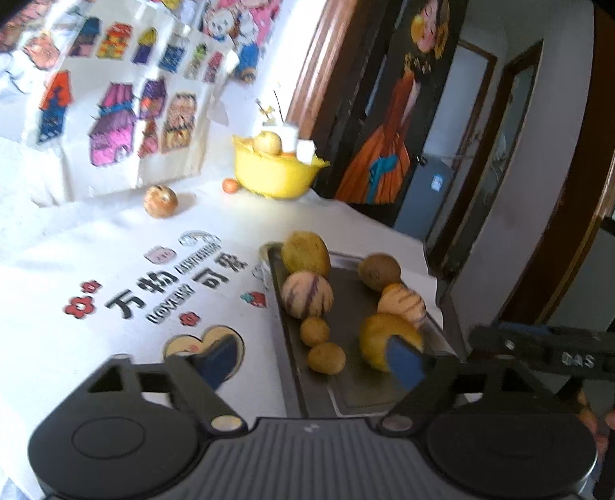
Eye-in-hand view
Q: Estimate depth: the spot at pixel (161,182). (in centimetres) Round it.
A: Approximately 46 cm.
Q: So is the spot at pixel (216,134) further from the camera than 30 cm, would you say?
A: yes
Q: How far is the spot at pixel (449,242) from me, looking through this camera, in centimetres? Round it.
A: The camera is 241 cm from the spot at pixel (449,242).
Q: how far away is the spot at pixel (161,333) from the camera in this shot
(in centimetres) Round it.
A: Roughly 21 cm.
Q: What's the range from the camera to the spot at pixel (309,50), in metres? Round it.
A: I'd estimate 0.61 m.
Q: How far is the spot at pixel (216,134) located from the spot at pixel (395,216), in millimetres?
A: Just about 1311 mm.
